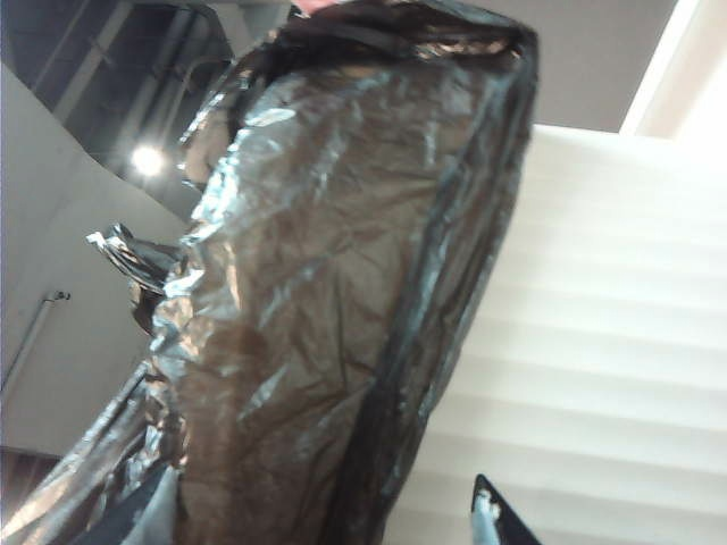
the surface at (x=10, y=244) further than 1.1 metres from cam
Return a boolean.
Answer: True
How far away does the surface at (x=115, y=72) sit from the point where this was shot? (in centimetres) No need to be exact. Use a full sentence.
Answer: Looking through the camera, the surface at (x=115, y=72) is about 414 centimetres away.
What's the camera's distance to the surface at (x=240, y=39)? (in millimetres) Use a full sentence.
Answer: The distance from the camera to the surface at (x=240, y=39) is 5259 millimetres.
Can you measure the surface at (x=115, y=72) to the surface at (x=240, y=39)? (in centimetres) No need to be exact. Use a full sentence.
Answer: In the real scene, the surface at (x=115, y=72) and the surface at (x=240, y=39) are separated by 153 centimetres, point to point.
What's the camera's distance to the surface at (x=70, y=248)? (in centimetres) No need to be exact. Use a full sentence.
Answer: The distance between the lens and the surface at (x=70, y=248) is 286 centimetres.
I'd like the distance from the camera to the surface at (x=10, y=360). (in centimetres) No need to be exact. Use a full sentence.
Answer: The surface at (x=10, y=360) has a depth from the camera of 248 centimetres.
